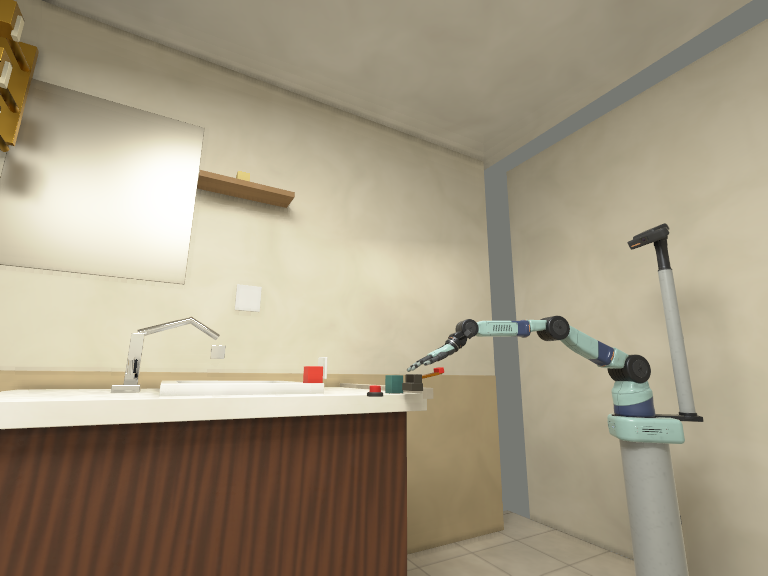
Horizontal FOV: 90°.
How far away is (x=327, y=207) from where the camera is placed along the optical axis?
2239 mm

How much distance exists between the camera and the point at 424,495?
2.186 m

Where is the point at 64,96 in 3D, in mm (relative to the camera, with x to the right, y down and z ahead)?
(-1415, -848, 1694)

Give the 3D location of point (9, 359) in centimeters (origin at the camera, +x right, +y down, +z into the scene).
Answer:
(-141.8, 27.1, 144.9)

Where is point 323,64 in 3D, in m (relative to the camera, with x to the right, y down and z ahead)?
(-0.327, -1.208, 2.069)

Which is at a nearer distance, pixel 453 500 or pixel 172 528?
pixel 172 528

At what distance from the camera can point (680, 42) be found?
1.913 metres

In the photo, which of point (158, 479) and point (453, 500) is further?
point (453, 500)

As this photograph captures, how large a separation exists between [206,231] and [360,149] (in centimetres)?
109.2

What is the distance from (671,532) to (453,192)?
2.164 metres

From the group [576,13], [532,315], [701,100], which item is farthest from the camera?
[532,315]

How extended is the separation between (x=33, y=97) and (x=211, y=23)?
2.738ft

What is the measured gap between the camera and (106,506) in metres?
0.957

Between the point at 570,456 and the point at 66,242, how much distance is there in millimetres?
2904

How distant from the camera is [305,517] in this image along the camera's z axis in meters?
1.181

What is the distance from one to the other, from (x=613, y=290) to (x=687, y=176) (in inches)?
27.50

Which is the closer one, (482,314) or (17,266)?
(17,266)

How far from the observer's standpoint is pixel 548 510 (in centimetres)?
248.9

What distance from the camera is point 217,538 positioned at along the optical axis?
1059 millimetres

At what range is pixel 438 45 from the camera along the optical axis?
1.943 m

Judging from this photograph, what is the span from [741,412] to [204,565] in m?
2.210

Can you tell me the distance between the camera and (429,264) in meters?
2.531

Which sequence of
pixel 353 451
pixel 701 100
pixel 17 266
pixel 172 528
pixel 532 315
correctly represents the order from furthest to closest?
pixel 532 315
pixel 701 100
pixel 17 266
pixel 353 451
pixel 172 528
